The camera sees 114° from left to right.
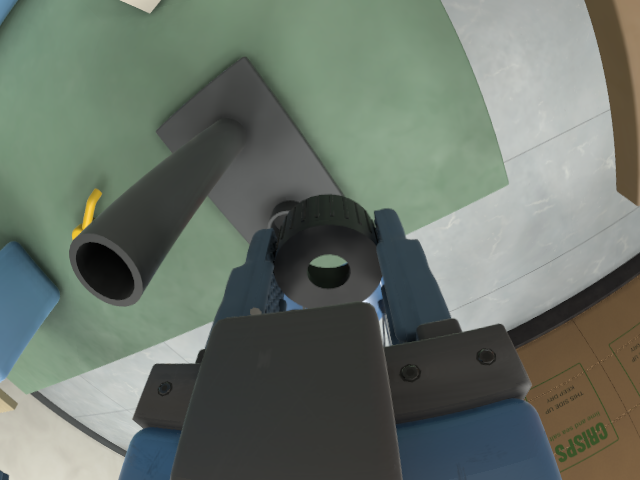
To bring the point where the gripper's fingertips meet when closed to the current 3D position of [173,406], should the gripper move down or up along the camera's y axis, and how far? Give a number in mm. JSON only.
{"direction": "down", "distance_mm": 39}

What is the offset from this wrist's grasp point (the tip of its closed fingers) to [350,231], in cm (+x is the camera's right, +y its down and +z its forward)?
(0.8, -0.5, -3.1)

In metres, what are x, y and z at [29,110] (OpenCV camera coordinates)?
(-0.308, -0.137, 0.220)

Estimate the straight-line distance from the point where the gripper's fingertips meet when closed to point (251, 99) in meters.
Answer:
0.14

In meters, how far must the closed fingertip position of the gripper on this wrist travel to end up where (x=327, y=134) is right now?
0.13

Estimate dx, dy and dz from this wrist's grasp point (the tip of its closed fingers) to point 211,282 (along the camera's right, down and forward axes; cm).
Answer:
(-12.3, 4.5, 17.8)

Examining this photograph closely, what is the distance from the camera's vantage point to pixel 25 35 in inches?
6.93

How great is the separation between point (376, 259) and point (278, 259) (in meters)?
0.04

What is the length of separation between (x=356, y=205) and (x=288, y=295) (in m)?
0.05

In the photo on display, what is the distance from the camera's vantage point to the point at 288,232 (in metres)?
0.14

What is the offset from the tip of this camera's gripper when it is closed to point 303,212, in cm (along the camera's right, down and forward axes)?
(-1.1, -1.3, -1.9)

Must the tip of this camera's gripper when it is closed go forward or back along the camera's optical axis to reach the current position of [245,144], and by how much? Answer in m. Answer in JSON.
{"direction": "forward", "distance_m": 0.088}

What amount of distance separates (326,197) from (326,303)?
0.163ft

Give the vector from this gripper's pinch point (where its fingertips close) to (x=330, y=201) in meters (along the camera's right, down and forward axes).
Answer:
(0.001, -0.019, -0.016)

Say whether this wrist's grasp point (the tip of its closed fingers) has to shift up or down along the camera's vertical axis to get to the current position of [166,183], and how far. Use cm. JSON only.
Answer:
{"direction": "up", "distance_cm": 2.6}

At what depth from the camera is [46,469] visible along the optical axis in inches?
71.20

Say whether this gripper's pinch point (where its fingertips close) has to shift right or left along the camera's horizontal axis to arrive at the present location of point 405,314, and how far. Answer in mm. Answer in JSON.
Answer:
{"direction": "right", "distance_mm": 21}

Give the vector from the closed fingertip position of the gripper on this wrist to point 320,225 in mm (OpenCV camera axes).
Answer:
(-4, -7, -32)

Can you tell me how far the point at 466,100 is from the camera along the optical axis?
0.23 metres

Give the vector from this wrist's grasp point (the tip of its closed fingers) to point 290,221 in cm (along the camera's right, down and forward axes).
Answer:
(-1.7, -0.9, -1.8)
